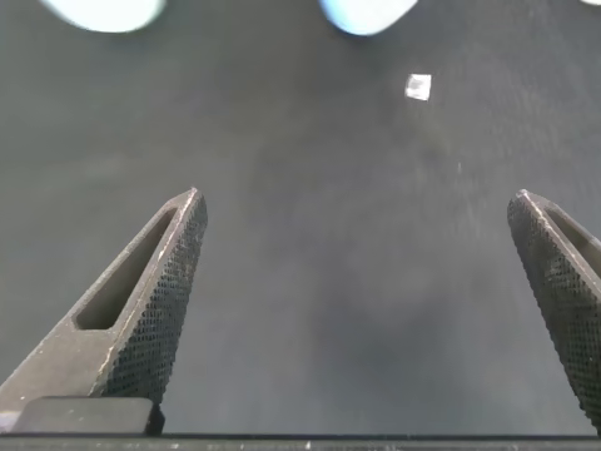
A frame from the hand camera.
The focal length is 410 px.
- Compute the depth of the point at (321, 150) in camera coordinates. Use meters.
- It's 0.26 m away.
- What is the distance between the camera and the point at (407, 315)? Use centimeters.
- Its depth is about 26 cm.
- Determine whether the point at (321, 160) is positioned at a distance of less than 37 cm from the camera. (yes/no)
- yes
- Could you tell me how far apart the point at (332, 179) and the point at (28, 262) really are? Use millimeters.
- 197 mm
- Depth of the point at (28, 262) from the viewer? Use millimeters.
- The camera is 257 mm from the point at (28, 262).
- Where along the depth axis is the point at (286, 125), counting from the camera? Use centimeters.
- It's roughly 26 cm from the lens.
